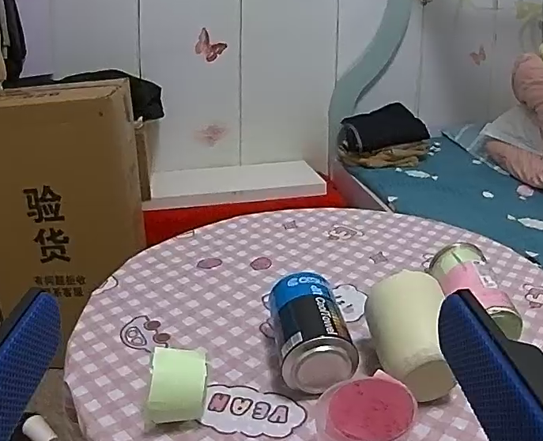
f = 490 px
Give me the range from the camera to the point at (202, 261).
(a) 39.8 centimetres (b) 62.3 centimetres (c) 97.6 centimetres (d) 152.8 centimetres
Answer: b
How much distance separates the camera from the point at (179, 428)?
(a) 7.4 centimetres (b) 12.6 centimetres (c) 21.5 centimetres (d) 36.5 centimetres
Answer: d
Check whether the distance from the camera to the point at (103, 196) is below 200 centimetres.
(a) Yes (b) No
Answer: a
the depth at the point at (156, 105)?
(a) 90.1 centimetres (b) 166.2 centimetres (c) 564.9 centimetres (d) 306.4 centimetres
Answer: b
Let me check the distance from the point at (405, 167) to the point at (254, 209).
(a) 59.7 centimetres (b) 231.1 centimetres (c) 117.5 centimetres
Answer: a
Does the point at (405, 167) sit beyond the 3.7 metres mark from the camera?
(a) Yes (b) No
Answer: b
